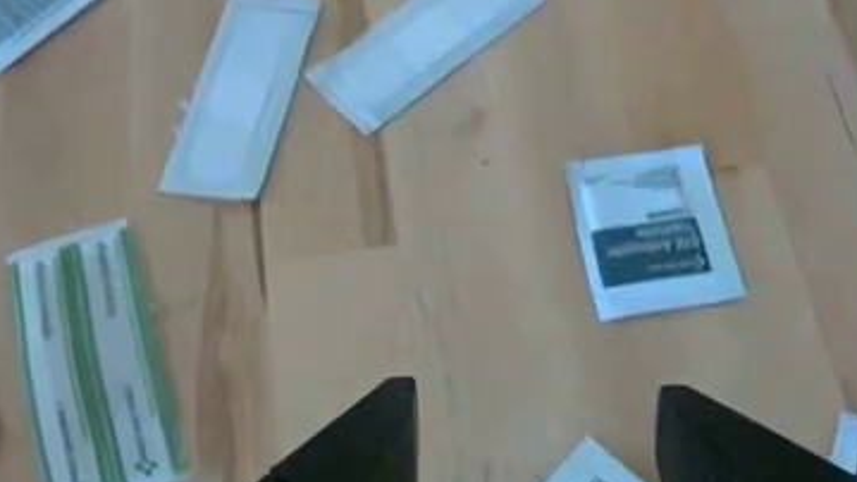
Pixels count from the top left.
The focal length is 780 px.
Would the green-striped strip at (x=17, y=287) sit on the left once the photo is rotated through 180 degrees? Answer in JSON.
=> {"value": "no"}
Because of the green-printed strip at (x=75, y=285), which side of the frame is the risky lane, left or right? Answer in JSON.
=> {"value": "left"}
